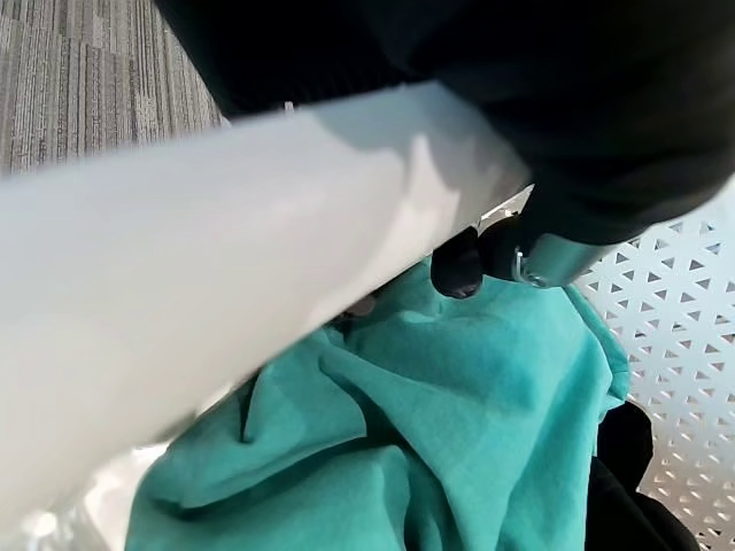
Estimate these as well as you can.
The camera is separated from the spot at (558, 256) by 9.2 cm.
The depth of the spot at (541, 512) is 10.1 cm.
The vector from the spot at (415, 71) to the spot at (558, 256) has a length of 5.8 cm.
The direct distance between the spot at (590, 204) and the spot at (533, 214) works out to 1.5 cm.
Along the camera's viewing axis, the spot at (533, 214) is 8.3 cm out.
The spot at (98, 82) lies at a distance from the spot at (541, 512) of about 95.4 cm.
